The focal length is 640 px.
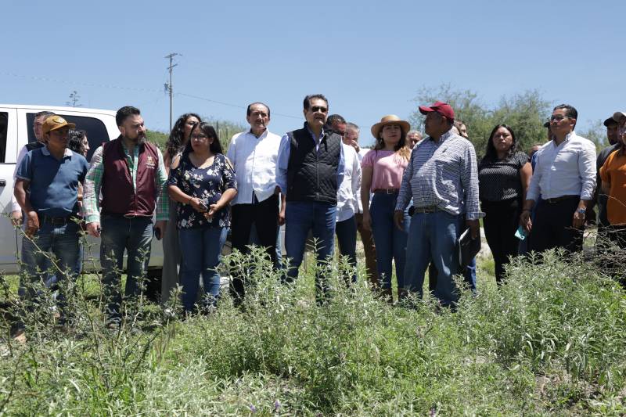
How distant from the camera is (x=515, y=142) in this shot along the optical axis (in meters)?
7.32

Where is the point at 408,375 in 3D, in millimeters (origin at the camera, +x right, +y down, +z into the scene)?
(556, 972, 3701)

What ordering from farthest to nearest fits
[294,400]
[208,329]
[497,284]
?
1. [497,284]
2. [208,329]
3. [294,400]

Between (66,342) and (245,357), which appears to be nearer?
(66,342)

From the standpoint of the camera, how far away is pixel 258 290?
395 centimetres

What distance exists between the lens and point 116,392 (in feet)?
9.94

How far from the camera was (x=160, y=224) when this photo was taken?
6.25 meters

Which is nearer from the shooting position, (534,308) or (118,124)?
(534,308)

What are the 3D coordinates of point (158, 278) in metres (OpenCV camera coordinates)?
(-1.88, 0.86, 7.75)

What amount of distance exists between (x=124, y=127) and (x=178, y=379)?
11.3ft

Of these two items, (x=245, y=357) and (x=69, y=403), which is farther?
(x=245, y=357)

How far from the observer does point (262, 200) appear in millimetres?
6555

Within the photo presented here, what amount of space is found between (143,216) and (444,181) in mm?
2834

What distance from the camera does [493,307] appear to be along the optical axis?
4445 mm

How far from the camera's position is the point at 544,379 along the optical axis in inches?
158

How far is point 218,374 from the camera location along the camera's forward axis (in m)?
3.92

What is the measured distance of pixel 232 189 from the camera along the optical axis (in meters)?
6.29

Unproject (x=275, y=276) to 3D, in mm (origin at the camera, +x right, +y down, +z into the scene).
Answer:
(-235, 431, 4035)

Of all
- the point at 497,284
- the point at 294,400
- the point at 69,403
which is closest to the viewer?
the point at 69,403

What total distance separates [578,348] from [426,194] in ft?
7.39

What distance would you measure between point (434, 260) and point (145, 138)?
3003 millimetres

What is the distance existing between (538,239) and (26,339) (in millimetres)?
4992

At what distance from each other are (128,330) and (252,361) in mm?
781
